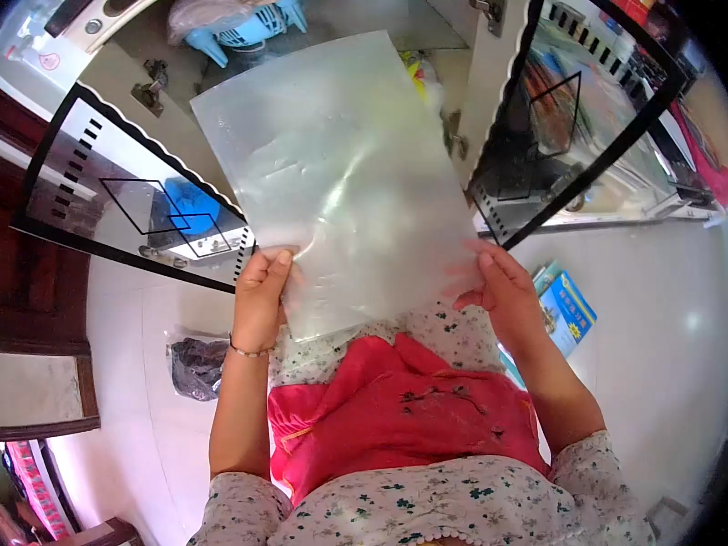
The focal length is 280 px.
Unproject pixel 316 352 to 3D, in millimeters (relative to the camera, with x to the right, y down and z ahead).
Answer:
(-68, 115, 388)

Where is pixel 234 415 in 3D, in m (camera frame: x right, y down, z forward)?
(-0.151, 0.169, 0.273)

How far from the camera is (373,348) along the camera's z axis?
45.7 cm

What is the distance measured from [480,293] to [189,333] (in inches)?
38.51

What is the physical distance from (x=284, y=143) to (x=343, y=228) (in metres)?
0.11

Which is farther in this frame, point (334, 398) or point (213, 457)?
point (334, 398)

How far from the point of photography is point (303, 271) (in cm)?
30.8

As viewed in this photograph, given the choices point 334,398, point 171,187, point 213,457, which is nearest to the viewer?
point 213,457

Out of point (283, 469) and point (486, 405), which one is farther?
point (283, 469)

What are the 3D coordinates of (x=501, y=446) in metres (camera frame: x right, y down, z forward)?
(0.157, 0.189, 0.238)

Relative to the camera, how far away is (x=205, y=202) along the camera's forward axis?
0.56 m

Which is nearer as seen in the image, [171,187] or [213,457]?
[213,457]

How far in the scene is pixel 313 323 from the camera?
0.990 ft

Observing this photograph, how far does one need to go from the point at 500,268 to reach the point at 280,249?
234 millimetres

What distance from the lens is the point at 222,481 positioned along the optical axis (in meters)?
0.23

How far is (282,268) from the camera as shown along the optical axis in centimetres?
29.9

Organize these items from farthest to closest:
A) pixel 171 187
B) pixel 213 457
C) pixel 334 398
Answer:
pixel 171 187 → pixel 334 398 → pixel 213 457

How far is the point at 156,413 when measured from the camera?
0.82 meters

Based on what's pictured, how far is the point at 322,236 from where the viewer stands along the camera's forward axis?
0.30 metres

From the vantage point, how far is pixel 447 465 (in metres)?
0.21

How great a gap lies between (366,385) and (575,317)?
0.73 metres

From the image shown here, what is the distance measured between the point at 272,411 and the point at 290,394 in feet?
0.17

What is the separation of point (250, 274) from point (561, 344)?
861 millimetres
